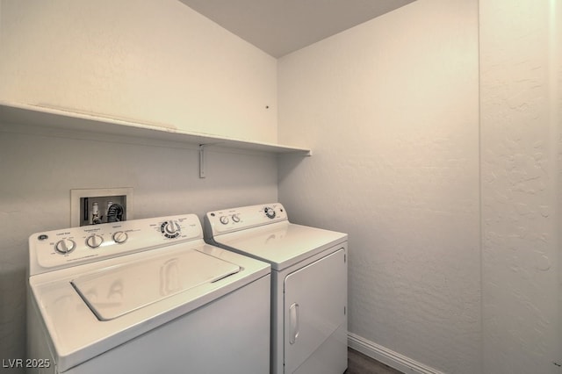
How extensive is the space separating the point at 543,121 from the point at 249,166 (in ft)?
6.03

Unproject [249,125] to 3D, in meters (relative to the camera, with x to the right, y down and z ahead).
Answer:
(-0.29, -0.57, 2.10)

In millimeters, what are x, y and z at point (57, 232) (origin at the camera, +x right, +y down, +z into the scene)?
(-1010, 204, 1032)

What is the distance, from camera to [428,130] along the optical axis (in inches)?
59.9

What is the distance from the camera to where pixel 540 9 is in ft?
3.53

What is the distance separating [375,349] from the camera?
1748 mm

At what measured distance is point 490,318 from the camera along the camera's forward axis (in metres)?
1.23

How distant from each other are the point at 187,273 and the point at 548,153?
5.70 feet

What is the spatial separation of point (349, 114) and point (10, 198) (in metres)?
2.09

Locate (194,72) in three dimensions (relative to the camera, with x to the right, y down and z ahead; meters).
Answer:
(-0.64, -0.85, 1.69)

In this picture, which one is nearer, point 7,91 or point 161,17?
point 7,91

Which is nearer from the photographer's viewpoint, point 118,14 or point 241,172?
point 118,14

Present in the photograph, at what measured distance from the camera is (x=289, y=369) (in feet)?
3.79

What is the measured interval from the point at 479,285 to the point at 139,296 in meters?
1.78

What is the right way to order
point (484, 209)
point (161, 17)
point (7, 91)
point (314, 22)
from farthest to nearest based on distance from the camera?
point (314, 22), point (161, 17), point (484, 209), point (7, 91)

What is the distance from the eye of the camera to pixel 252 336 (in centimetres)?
98

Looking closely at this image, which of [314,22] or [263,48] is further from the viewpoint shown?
[263,48]

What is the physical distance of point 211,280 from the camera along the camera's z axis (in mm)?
910

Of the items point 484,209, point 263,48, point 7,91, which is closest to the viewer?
point 7,91

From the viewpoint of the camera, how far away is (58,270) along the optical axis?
95 centimetres

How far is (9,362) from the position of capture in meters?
1.04

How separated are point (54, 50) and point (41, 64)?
95 mm

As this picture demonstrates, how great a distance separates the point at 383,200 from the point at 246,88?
1514mm
